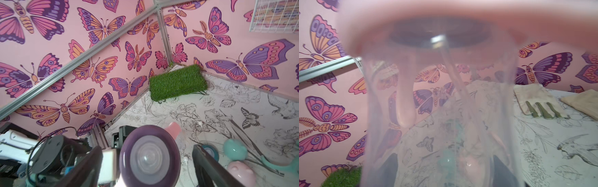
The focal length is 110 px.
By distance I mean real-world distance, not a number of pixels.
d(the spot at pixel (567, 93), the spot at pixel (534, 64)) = 18.1 cm
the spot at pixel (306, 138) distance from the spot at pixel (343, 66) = 28.6 cm
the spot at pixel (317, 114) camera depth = 40.8 cm
